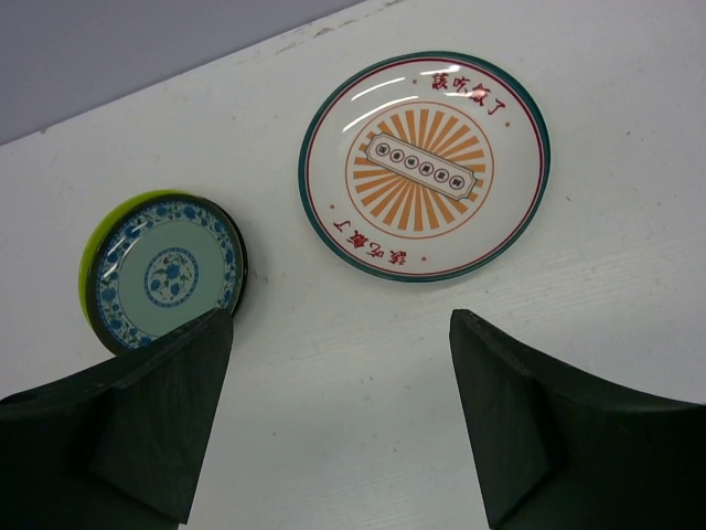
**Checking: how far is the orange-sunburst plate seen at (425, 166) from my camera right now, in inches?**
About 14.6 in from the camera.

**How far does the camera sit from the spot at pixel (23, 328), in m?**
Close to 0.428 m.

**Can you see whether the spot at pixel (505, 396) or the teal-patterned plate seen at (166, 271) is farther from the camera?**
My answer is the teal-patterned plate seen at (166, 271).

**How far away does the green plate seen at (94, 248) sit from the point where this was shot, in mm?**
That's 384 mm.

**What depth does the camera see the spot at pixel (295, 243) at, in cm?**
Somewhere near 38.7 cm.

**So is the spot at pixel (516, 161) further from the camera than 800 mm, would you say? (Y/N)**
N.

